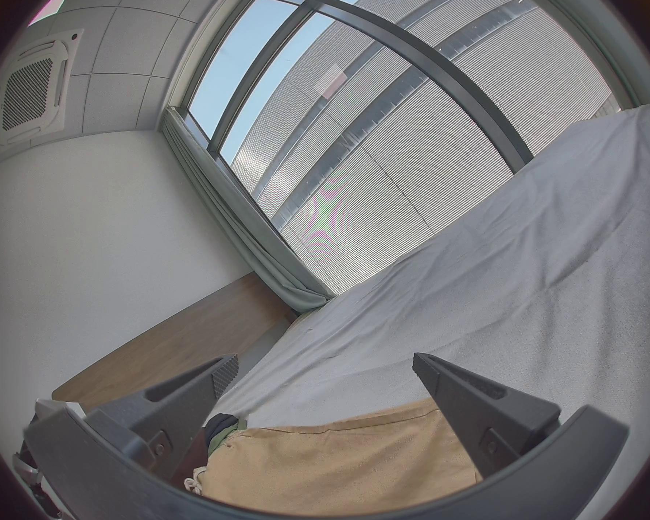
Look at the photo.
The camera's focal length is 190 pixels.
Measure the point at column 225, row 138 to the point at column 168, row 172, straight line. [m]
0.576
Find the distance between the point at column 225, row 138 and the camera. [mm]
1337
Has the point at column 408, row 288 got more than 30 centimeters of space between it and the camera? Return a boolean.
true
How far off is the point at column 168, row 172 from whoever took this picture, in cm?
125.4
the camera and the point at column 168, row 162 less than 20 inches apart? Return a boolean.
false
